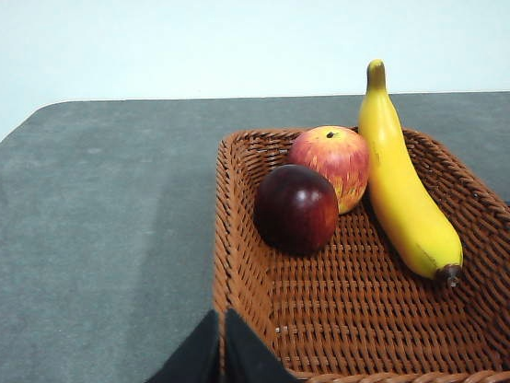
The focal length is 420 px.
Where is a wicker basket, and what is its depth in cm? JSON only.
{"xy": [390, 344], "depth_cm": 25.4}
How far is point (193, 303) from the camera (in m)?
0.293
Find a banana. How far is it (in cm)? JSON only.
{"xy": [419, 229], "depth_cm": 29.0}
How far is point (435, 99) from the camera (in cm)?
67.5
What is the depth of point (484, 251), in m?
0.278
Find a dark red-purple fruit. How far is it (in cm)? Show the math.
Pixel: (295, 203)
Edge pixels: (291, 253), (302, 165)
Size in pixels = √((302 − 291)² + (253 − 165)²) = 89 px
Physical size ≈ 6.6 cm
Distance from the camera = focal length × physical size / size in pixels = 420 × 6.6 / 89 = 31.1 cm
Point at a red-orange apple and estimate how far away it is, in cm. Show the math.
Pixel: (335, 151)
Edge pixels: (306, 131), (365, 188)
Size in pixels = √((365 − 306)² + (188 − 131)²) = 82 px
Physical size ≈ 6.8 cm
Distance from the camera = focal length × physical size / size in pixels = 420 × 6.8 / 82 = 34.8 cm
